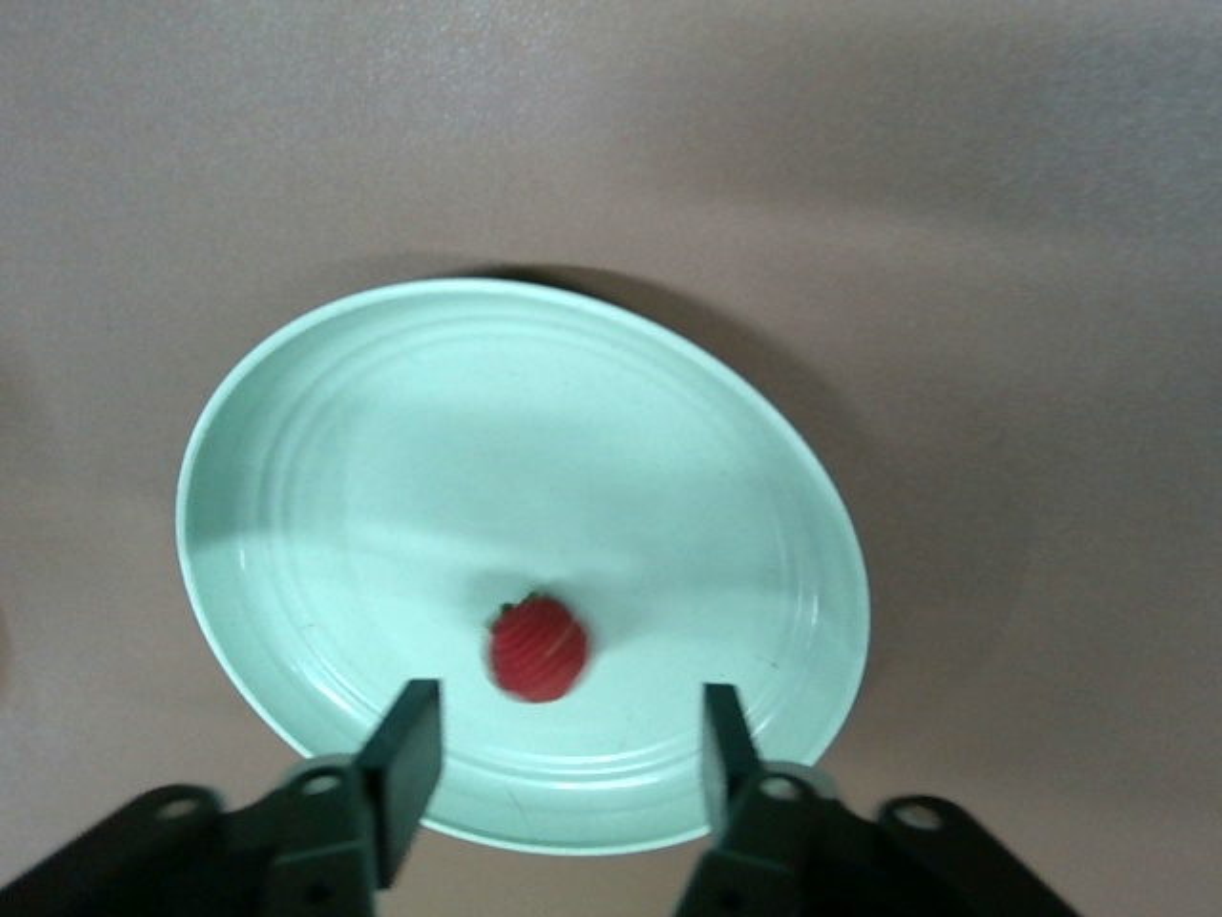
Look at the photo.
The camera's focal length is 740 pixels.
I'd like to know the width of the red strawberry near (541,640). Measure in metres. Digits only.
0.030
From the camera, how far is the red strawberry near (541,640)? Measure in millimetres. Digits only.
224
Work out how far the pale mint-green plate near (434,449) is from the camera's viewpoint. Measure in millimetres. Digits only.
213
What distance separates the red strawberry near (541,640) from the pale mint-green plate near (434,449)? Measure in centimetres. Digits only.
6.6
